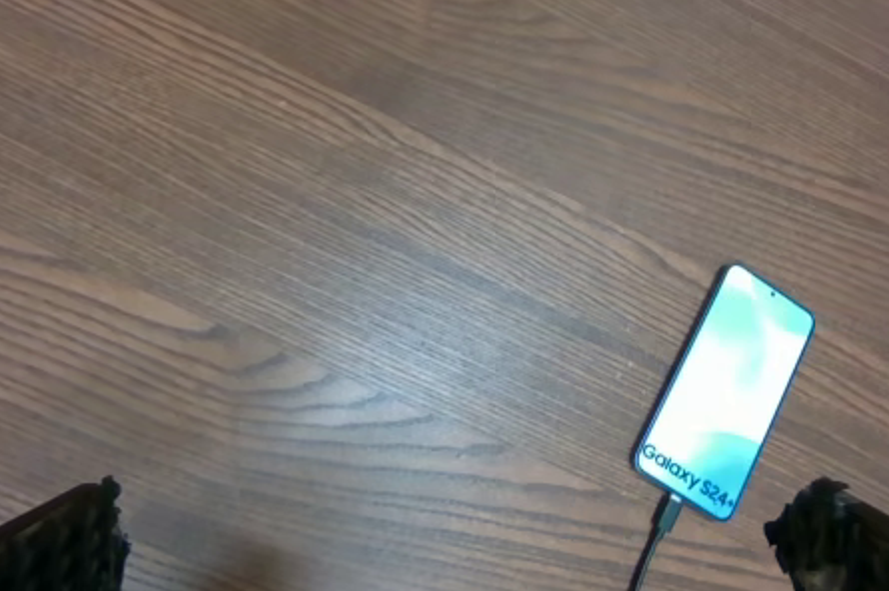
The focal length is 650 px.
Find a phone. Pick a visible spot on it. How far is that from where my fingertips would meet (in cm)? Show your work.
Where the fingertips would meet: at (426, 522), depth ~ 9.5 cm
Phone: at (722, 398), depth ~ 42.0 cm
Forward = object depth - fingertip depth = 42.0 - 9.5 = 32.5 cm
Right of the fingertips ~ 18.9 cm
Down from the fingertips ~ 3.5 cm
Straight-line distance = sqrt(forward**2 + right**2 + down**2) = sqrt(32.5**2 + 18.9**2 + 3.5**2) = 37.8 cm
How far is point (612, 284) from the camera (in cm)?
42.5
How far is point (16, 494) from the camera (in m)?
0.337
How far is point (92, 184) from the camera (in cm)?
36.8
